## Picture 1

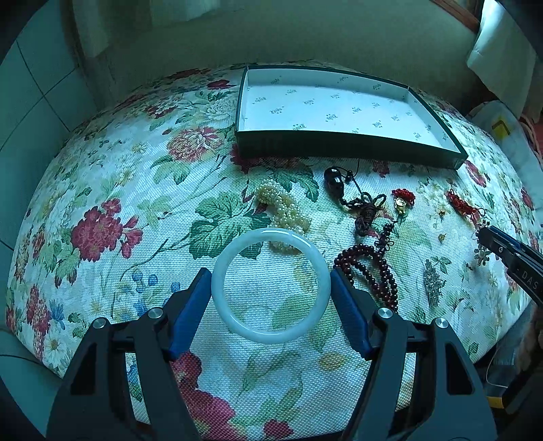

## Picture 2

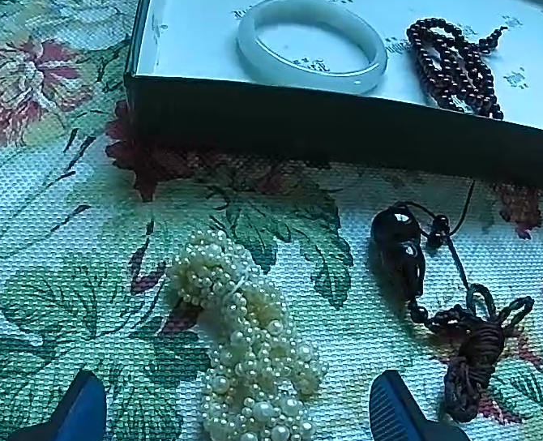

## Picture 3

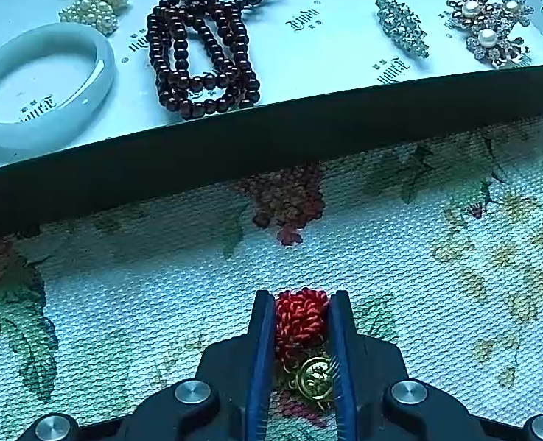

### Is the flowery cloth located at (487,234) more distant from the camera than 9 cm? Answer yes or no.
Yes

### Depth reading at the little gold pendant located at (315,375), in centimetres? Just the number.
11.7

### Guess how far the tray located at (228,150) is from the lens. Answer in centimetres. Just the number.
13.6

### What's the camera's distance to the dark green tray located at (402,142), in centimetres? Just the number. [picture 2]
17.9

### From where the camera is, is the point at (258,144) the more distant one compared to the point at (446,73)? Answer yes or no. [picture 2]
No

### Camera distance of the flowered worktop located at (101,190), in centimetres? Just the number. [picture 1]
19.7

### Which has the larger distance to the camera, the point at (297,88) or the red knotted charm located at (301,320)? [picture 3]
point at (297,88)

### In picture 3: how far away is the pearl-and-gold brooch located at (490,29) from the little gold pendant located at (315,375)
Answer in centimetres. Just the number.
17.1

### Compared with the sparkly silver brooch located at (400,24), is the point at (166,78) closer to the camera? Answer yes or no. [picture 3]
Yes

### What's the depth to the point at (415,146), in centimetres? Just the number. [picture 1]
19.4

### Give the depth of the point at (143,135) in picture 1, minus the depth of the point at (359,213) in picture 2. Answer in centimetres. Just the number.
6.9

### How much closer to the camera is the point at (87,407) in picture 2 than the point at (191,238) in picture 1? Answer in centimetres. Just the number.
6.5

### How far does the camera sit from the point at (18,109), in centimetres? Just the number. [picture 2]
18.1

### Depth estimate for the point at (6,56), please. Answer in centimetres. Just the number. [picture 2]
19.6

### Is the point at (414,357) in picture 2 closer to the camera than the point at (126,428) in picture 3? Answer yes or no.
No

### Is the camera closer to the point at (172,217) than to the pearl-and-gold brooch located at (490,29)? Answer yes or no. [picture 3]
Yes

